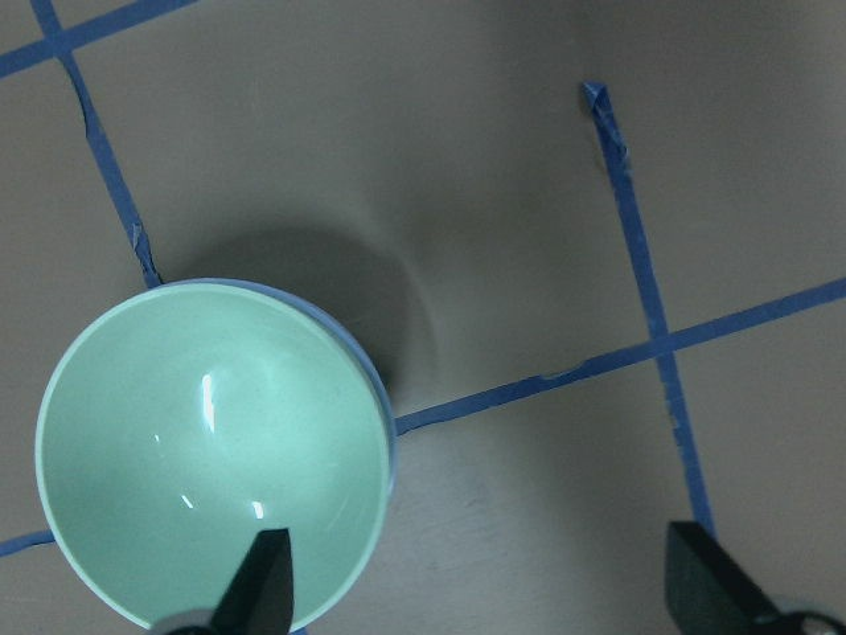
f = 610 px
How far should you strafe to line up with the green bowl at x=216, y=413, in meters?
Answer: Left 0.124m.
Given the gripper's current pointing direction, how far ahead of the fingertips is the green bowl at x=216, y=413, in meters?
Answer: About 0.159m.
